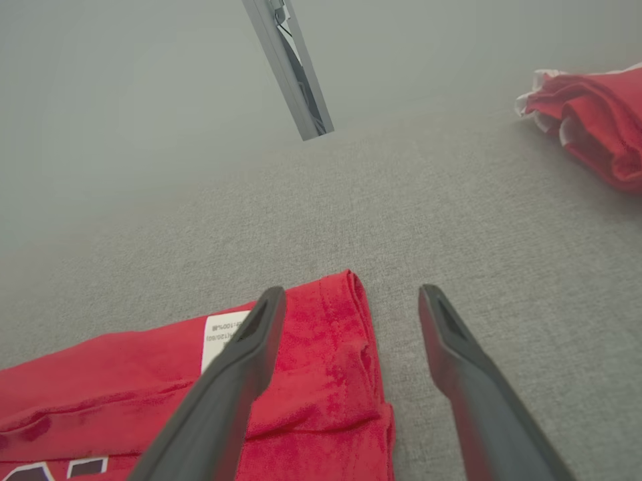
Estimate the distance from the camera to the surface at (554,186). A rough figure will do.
7 inches.
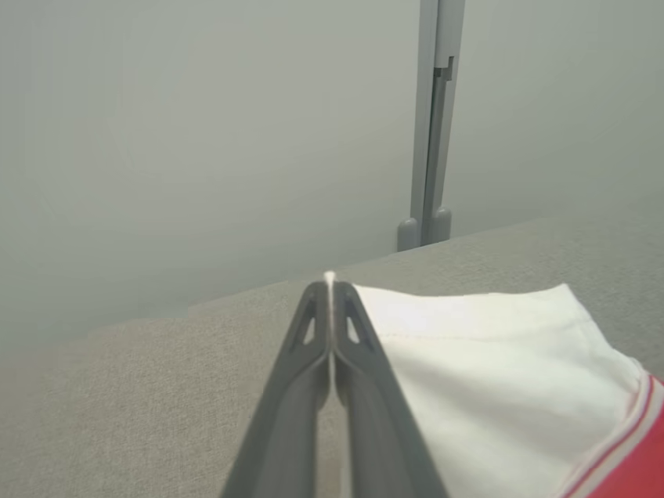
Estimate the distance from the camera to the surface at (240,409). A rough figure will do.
11 inches.
